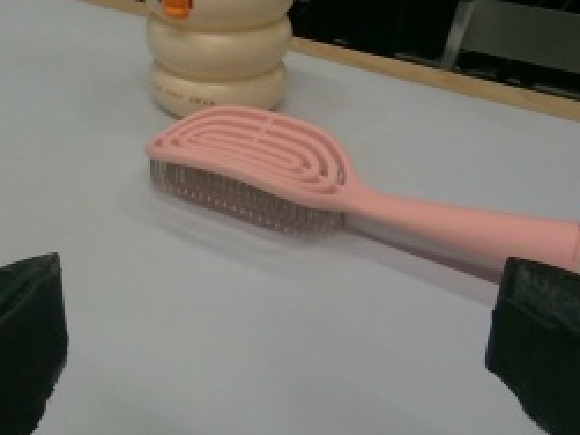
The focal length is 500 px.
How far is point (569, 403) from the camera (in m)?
0.072
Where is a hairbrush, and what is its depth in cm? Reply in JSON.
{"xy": [280, 186], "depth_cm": 24.5}
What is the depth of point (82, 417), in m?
0.185
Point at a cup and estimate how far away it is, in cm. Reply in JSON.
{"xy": [220, 47], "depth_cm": 31.7}
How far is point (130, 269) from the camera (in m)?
0.245
